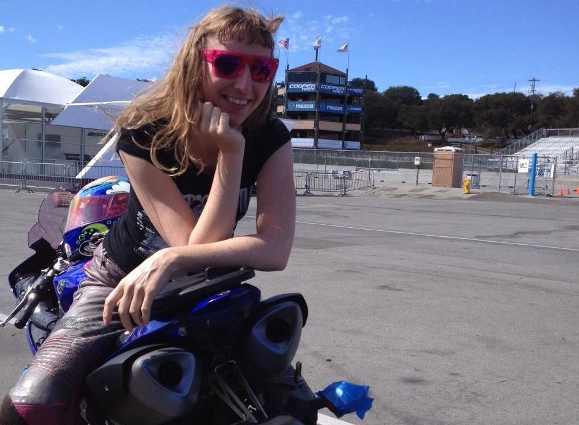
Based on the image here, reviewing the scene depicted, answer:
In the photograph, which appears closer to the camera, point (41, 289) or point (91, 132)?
point (41, 289)

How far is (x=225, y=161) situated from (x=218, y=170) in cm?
4

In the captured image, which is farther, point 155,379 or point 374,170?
point 374,170

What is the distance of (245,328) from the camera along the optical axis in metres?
2.03

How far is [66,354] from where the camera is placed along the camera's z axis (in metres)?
2.00

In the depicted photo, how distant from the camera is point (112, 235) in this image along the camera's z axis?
2416 mm

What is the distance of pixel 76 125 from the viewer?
2984 cm

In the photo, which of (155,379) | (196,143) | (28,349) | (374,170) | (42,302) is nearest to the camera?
(155,379)

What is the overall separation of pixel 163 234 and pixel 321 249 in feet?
27.3

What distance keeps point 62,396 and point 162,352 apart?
35 centimetres

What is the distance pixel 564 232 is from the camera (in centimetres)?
1484

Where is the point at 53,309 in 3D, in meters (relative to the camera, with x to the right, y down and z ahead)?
(-1.19, 0.49, 3.14)

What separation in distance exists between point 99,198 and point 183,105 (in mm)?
1225

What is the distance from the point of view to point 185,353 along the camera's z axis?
191 centimetres

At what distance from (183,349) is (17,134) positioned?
34.6 metres

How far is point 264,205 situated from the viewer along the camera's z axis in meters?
2.27

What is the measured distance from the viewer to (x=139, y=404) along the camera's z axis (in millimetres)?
1878

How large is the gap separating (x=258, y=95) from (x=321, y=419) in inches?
85.7

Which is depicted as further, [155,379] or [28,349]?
[28,349]

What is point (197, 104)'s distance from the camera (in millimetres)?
2195

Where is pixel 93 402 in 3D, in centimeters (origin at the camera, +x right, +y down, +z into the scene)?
(-63, 62, 201)

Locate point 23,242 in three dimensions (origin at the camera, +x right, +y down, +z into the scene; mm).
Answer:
(-4276, 476, 9984)

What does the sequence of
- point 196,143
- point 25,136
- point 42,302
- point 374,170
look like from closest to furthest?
point 196,143, point 42,302, point 25,136, point 374,170
